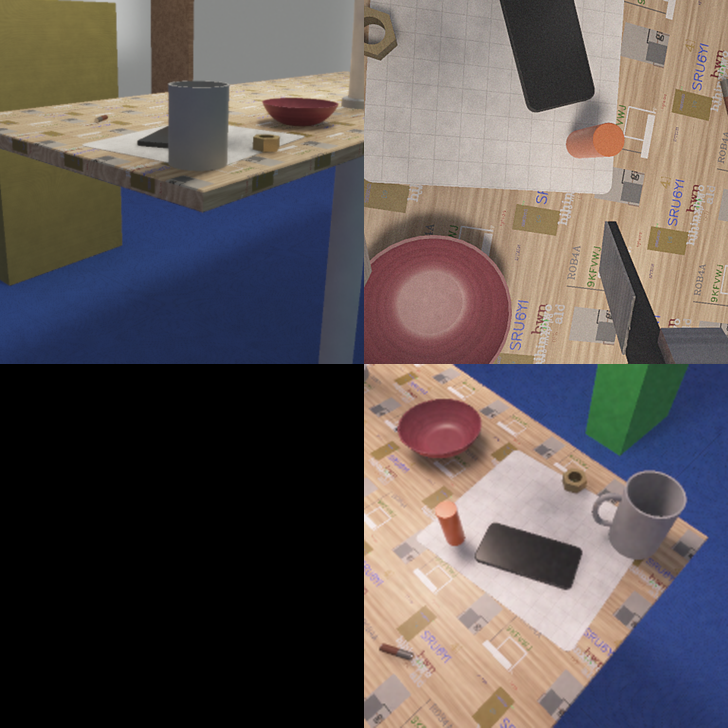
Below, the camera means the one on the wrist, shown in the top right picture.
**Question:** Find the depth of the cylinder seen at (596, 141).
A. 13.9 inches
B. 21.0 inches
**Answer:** A

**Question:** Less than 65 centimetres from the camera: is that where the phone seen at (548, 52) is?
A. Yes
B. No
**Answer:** A

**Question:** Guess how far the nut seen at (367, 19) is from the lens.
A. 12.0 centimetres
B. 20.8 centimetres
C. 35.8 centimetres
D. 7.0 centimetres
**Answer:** C

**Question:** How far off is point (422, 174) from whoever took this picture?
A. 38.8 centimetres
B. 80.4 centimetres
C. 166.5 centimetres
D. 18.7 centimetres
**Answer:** A

